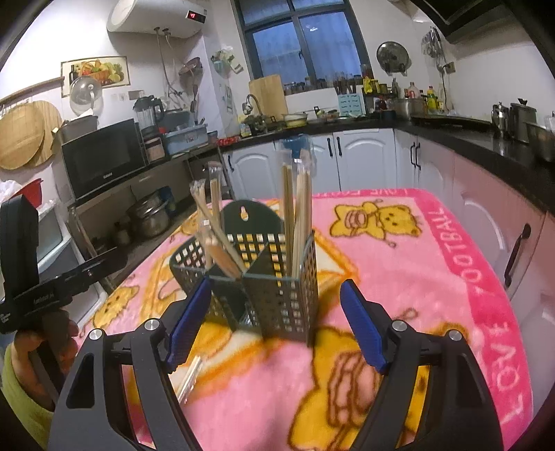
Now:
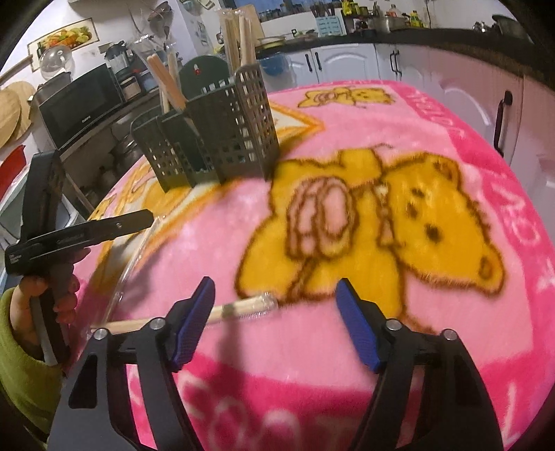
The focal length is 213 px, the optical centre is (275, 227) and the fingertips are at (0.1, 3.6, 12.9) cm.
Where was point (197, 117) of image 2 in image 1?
[250, 289]
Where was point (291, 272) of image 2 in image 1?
[330, 435]
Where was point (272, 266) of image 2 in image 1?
[316, 430]
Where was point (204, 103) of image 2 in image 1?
[261, 283]
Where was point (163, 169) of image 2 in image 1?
[204, 310]
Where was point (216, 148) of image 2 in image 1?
[265, 315]
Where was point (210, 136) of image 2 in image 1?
[261, 306]
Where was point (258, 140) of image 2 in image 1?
[307, 318]
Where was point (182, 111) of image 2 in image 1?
[234, 278]
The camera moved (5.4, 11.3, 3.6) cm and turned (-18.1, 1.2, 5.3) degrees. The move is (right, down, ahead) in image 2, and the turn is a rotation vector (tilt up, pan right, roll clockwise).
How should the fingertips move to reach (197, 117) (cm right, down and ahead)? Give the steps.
Match in image 1: (250, 289)
Lens distortion: too large to triangulate
Estimated depth ≈ 18.8 cm
Right of the camera ≈ -8.0 cm
Down from the camera ≈ -11.4 cm
Offset = (right, down, depth) - fingertips = (-8.0, -11.4, 18.8) - (0.1, 3.6, 12.9) = (-8.1, -15.0, 5.9) cm
Between the fingers? no
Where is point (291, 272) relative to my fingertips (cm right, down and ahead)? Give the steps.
Match in image 1: (330, 435)
Lens distortion: too large to triangulate
Estimated depth ≈ 14.0 cm
Right of the camera = (x - centre x) · depth / focal length = (291 - 275) · 14.0 / 213 = 1.1 cm
Down from the camera = (y - centre y) · depth / focal length = (272 - 227) · 14.0 / 213 = 3.0 cm
Offset = (right, down, depth) - fingertips = (1.1, 3.0, 14.0) - (0.1, 3.6, 12.9) = (1.0, -0.6, 1.1) cm
Between the fingers? maybe
